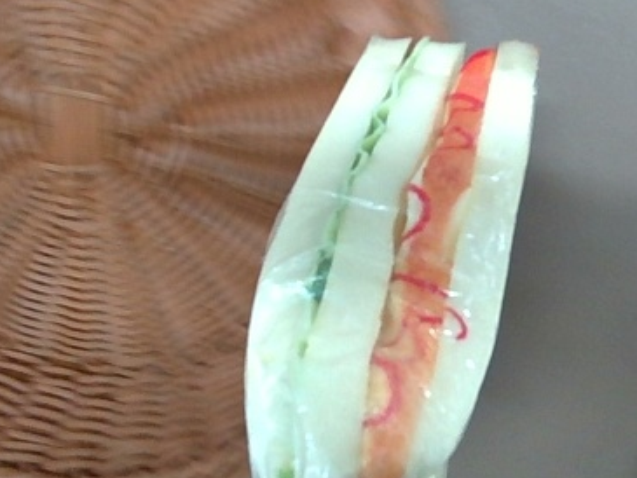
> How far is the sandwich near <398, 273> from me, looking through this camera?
around 12.8cm
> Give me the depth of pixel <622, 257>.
around 26.7cm
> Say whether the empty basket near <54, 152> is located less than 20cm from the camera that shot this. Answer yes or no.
no
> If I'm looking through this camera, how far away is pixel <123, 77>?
around 27.6cm
